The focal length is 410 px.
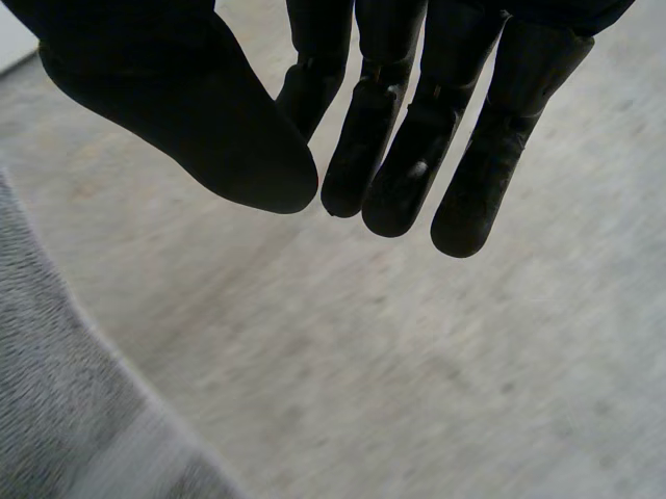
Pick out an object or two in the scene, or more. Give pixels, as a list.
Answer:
- towel (61,417)

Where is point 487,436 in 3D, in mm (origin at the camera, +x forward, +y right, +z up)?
(464, 180, -217)

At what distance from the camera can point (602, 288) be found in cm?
52.4

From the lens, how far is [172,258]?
1.874 feet

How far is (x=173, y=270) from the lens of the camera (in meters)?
0.56

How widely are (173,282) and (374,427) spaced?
32.1cm

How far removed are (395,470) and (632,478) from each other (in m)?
0.26

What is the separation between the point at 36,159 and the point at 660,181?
3.100 ft

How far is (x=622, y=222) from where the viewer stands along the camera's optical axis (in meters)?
0.56

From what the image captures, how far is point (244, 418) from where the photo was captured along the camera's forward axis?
48.5 centimetres

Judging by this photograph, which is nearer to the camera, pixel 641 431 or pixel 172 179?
pixel 641 431

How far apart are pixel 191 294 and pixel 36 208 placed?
0.29 meters

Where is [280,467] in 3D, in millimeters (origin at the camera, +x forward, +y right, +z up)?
(462, -56, -251)

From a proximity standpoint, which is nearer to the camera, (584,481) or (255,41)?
(584,481)

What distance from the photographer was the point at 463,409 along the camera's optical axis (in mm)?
477

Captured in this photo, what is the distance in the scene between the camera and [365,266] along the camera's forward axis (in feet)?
1.81

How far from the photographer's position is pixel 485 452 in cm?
45.8
